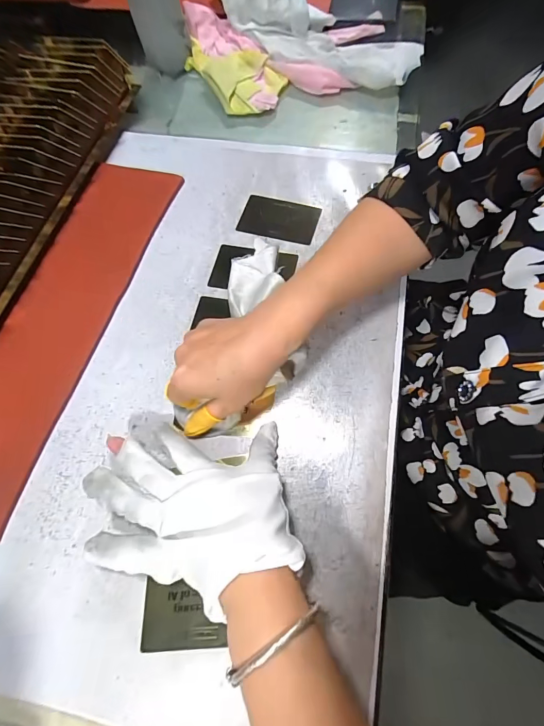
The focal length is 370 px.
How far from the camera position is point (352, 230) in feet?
0.927

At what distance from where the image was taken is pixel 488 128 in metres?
0.209

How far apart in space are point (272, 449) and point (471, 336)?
17.1 centimetres

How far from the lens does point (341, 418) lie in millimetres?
312

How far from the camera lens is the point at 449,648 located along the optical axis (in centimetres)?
83.9

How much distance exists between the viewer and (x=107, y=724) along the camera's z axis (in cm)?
27.0

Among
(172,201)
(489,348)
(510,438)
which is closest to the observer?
(510,438)

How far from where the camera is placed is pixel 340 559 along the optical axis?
280 millimetres

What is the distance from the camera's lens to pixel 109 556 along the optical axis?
0.906ft

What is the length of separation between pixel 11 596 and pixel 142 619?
10.1 cm

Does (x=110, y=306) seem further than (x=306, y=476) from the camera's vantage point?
Yes

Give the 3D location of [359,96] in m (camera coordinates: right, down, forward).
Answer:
(0.116, -0.354, 0.445)

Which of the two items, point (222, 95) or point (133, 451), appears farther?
point (222, 95)

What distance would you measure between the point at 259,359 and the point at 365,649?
0.677 ft

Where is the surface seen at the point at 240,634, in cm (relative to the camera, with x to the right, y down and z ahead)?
(-1.6, 14.7, 21.8)

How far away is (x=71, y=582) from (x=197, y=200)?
0.373m

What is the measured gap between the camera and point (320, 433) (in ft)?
1.018

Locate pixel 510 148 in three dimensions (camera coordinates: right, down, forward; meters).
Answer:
(0.142, -0.128, 0.196)

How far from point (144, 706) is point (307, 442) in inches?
7.82

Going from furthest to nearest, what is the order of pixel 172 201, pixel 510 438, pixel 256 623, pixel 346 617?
pixel 172 201, pixel 346 617, pixel 256 623, pixel 510 438

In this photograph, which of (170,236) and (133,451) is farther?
(170,236)

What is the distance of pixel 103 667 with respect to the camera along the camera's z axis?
0.279 metres

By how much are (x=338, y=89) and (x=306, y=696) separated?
1.925 ft
